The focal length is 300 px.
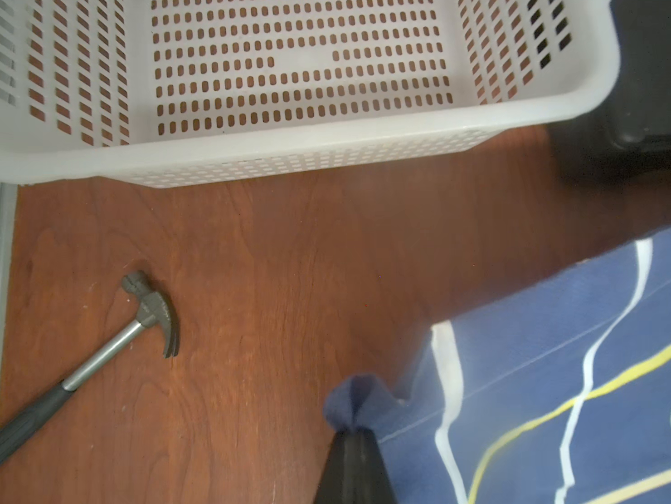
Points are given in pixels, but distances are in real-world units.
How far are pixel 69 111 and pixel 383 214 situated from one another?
0.747 ft

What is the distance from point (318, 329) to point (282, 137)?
0.465 ft

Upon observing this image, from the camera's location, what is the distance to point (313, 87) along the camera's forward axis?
27.1cm

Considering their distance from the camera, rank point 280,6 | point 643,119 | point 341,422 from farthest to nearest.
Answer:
point 280,6 > point 643,119 > point 341,422

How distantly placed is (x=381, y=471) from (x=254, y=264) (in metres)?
0.202

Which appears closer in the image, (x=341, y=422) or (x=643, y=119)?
(x=341, y=422)

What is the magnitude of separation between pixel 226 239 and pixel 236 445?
0.148 meters

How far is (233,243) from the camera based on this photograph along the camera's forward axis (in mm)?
257

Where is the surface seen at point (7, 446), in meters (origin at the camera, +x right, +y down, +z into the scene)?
(-0.227, 0.127, 0.226)

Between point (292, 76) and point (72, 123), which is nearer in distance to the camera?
point (72, 123)

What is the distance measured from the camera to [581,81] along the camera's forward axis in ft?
0.540

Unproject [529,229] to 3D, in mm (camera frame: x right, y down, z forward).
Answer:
(171, -18, 255)

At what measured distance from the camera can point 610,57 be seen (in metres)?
0.160

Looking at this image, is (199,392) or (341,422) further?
(199,392)

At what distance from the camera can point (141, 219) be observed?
261mm

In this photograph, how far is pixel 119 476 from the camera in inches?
9.08

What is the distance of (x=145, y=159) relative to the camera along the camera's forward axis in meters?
0.160

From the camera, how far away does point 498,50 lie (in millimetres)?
228

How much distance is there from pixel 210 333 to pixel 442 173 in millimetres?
230

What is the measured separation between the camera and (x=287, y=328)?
0.245 m

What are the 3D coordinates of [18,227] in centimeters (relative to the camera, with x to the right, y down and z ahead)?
(-25.1, -1.8, 26.3)

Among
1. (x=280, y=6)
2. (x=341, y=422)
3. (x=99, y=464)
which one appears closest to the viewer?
(x=341, y=422)

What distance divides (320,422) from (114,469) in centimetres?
15.2
